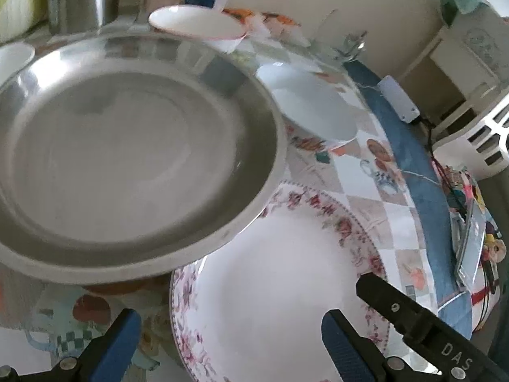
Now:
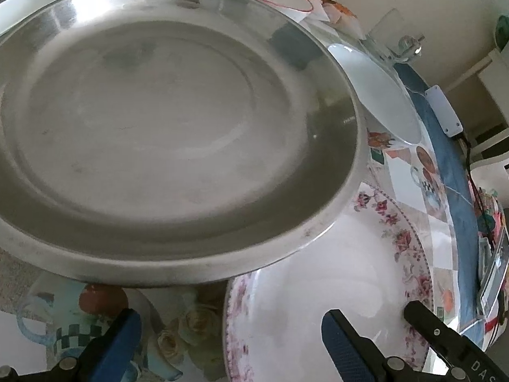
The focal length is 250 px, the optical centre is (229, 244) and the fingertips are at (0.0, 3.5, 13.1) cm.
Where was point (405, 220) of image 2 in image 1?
[342, 208]
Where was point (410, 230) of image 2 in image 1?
[349, 216]
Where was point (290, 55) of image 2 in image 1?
[219, 85]
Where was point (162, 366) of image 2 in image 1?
[142, 358]
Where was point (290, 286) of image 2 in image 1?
[239, 283]
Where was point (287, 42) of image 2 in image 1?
[216, 74]
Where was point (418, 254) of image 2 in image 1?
[362, 237]
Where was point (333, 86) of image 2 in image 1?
[257, 107]
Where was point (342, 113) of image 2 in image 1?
[267, 129]
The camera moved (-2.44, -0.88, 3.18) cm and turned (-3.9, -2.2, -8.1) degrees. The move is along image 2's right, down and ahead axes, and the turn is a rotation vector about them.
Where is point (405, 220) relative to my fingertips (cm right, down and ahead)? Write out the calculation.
Same point in image 1: (342, 208)
Lens distortion: too large to triangulate
Estimated depth ≈ 15.7 cm
Right of the camera ≈ 13.6 cm
Down from the camera ≈ -1.9 cm
From the fingertips = (right, down, depth) - fingertips = (13.6, -1.9, 15.7) - (0.0, 3.5, 13.1) = (13.6, -5.4, 2.6) cm
Is that point where the fingertips would close? no
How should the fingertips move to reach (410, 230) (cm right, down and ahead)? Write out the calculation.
Same point in image 1: (349, 216)
Lens distortion: too large to triangulate
Estimated depth ≈ 15.8 cm
Right of the camera ≈ 14.2 cm
Down from the camera ≈ -1.1 cm
From the fingertips = (right, down, depth) - fingertips = (14.2, -1.1, 15.8) - (0.0, 3.5, 13.1) = (14.2, -4.6, 2.7) cm
Is that point where the fingertips would close? no
